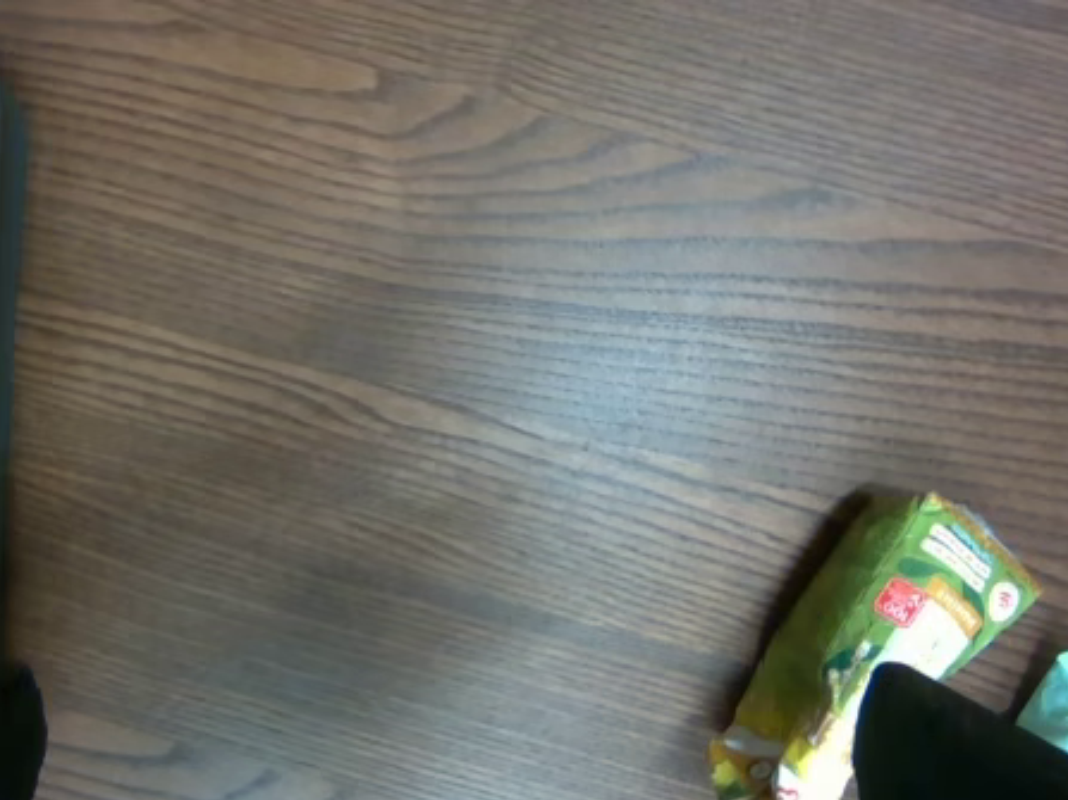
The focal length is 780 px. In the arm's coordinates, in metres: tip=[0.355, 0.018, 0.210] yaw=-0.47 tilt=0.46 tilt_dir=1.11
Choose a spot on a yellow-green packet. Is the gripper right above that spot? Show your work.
Yellow-green packet: at (921, 588)
Spot straight below the gripper: (437, 518)
Gap right in the image ≈ 0.167 m
Gap up in the image ≈ -0.017 m
Image right, in the arm's axes = (cos(yaw), sin(yaw)) = (cos(-0.47), sin(-0.47)) = (0.892, -0.453)
Image up, in the arm's axes = (-sin(yaw), cos(yaw)) = (0.453, 0.892)
Move = gap right × image right + gap up × image up = 0.167 × (0.892, -0.453) + (-0.017) × (0.453, 0.892) = (0.141, -0.091) m
Target = tip + move = (0.355, 0.018) + (0.141, -0.091) = (0.496, -0.073) m
Length of the move = √(0.141² + (-0.091)²) = 0.168 m
Lined up (within 0.02 m)? 0.168 ≥ 0.02, so no
